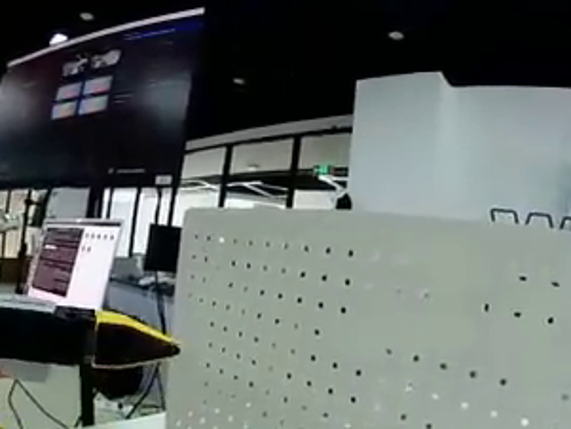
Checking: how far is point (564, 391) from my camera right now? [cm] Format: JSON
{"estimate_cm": 21.5}
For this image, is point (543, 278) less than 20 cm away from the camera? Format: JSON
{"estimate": false}
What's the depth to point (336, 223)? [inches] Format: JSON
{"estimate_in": 14.7}
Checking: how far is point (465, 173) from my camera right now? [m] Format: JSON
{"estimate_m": 2.730}
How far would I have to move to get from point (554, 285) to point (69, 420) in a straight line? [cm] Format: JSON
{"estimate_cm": 244.2}
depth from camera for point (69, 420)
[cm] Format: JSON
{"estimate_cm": 185.6}
